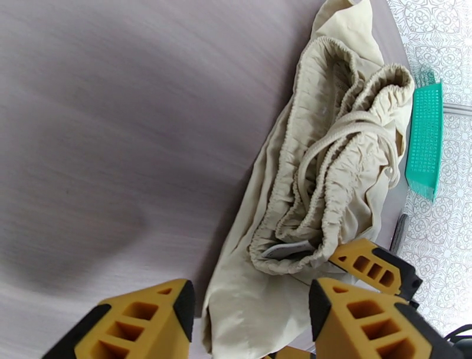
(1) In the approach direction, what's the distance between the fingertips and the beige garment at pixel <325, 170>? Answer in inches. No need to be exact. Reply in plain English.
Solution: About 3 inches, forward only.
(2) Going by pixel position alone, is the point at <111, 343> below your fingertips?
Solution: Yes.
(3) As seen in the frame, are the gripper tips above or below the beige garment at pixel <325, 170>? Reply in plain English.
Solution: The gripper tips appear below the beige garment at pixel <325, 170> in the frame.
